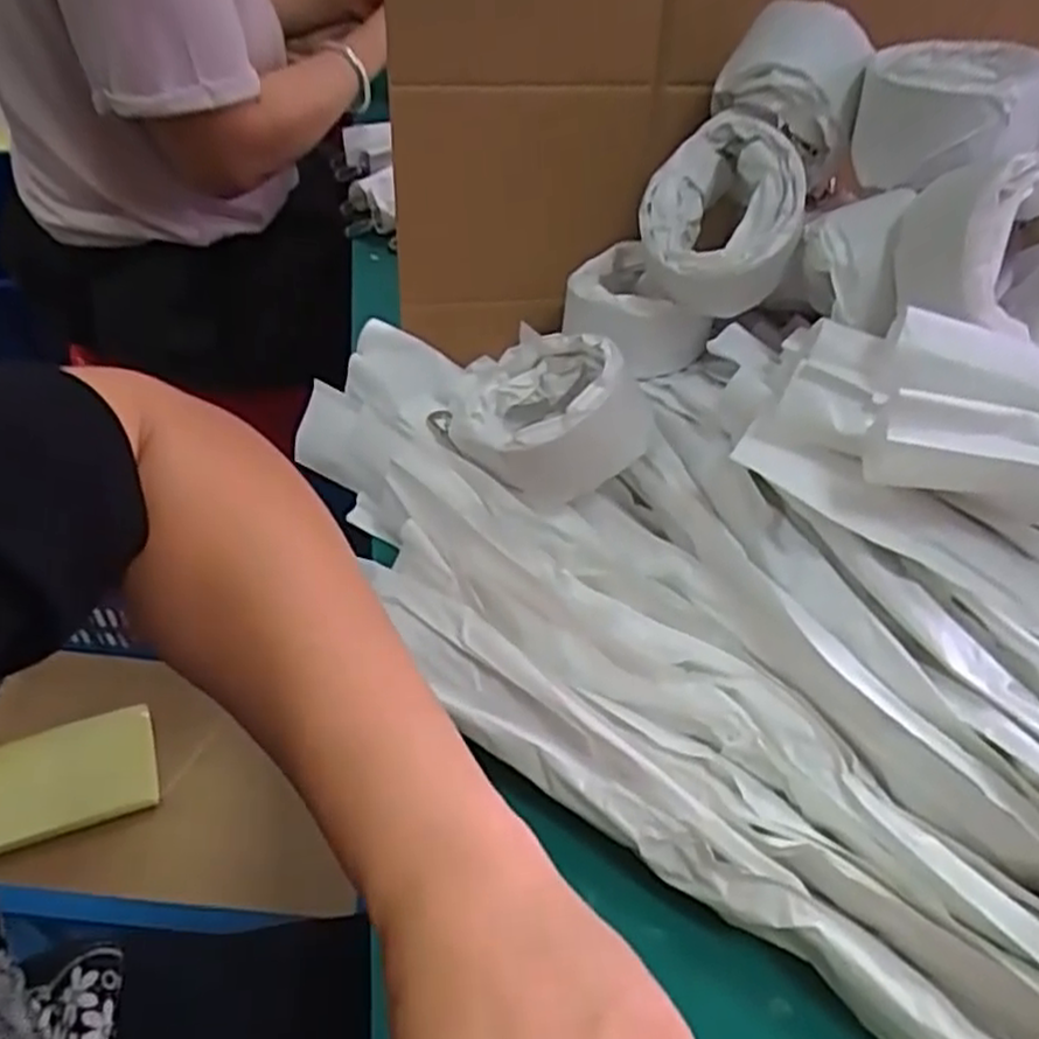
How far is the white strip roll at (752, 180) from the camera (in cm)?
47.6
